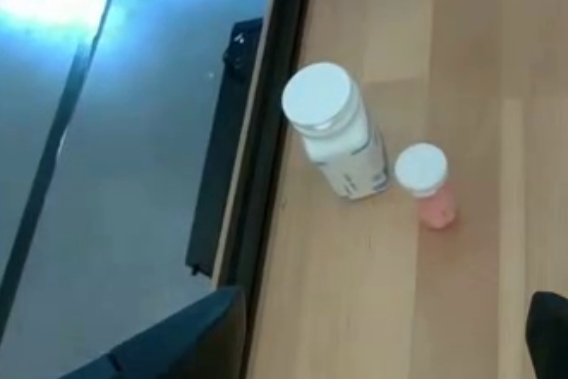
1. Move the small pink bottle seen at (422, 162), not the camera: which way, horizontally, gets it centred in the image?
left
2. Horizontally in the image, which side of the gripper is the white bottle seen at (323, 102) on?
left
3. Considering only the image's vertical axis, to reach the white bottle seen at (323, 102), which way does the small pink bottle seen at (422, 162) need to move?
up
